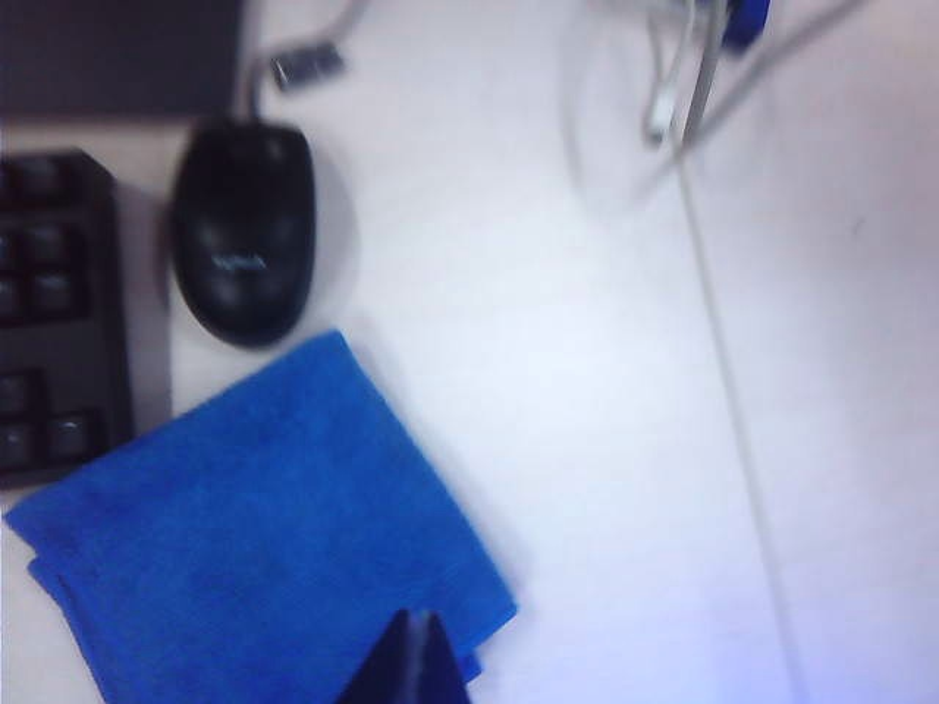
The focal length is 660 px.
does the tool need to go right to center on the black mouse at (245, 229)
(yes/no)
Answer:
no
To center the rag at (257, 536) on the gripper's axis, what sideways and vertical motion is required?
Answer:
left by 0.084 meters, then down by 0.119 meters
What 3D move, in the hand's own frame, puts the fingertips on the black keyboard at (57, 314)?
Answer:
left by 0.160 meters, then down by 0.036 meters, then forward by 0.173 meters
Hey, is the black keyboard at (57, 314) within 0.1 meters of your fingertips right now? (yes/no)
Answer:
no
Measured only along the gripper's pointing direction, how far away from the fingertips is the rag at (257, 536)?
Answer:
0.138 meters
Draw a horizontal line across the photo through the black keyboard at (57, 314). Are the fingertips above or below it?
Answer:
below
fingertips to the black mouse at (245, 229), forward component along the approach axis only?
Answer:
0.209 meters
